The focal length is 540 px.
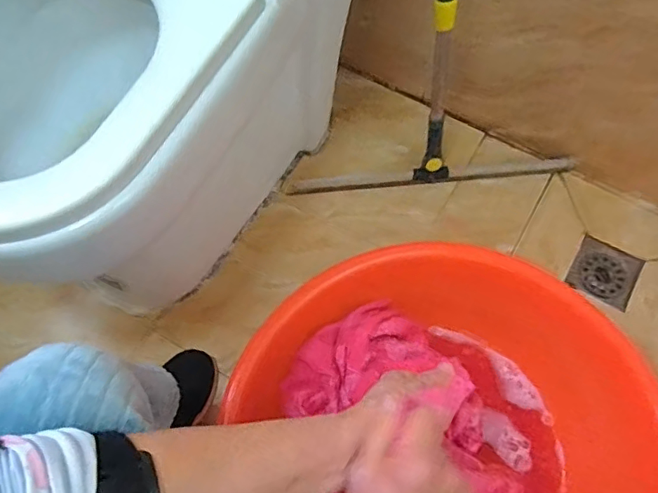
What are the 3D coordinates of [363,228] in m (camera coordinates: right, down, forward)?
(0.056, -0.028, 0.916)

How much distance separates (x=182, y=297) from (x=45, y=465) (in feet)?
1.980

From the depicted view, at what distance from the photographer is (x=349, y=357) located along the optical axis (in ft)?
2.326

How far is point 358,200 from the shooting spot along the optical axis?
3.072 ft

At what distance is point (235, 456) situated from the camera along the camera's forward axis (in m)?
0.324

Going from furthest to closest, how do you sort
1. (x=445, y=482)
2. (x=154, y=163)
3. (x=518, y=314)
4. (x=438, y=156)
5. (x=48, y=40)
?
(x=438, y=156) → (x=518, y=314) → (x=48, y=40) → (x=154, y=163) → (x=445, y=482)

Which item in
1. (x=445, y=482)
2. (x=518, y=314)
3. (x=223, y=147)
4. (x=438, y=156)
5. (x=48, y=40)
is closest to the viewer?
(x=445, y=482)

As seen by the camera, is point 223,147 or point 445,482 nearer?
point 445,482

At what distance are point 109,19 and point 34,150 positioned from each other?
20.1cm

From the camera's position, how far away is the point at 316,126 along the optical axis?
36.54 inches

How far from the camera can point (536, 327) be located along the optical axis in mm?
794

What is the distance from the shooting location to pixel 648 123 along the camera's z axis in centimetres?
85.1

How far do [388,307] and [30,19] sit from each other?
1.917 feet

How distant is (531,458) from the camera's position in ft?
2.507

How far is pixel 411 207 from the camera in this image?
936 mm

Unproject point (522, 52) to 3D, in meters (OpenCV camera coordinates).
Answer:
(0.293, -0.294, 0.872)

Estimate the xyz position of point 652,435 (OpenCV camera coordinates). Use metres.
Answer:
(0.411, 0.243, 0.706)

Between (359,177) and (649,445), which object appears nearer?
(649,445)

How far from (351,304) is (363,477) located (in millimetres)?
422

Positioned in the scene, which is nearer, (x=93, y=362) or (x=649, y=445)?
(x=93, y=362)

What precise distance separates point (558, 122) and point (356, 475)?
0.776 meters

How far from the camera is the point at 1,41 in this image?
0.642 metres

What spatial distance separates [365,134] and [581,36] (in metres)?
0.349
